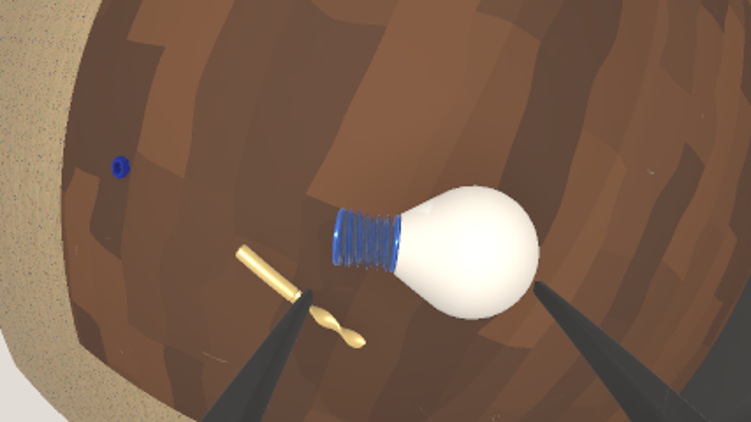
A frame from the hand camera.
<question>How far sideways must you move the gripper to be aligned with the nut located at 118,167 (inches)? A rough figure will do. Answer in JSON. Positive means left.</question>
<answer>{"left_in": 8}</answer>
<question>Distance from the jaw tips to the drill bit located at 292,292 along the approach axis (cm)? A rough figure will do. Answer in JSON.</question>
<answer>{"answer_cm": 5}</answer>
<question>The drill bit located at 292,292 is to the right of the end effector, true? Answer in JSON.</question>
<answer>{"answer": false}</answer>
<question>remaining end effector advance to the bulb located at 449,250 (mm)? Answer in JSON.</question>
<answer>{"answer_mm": 9}</answer>
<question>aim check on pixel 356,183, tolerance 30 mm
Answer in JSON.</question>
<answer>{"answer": false}</answer>
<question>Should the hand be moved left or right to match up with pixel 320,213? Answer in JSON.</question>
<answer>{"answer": "left"}</answer>
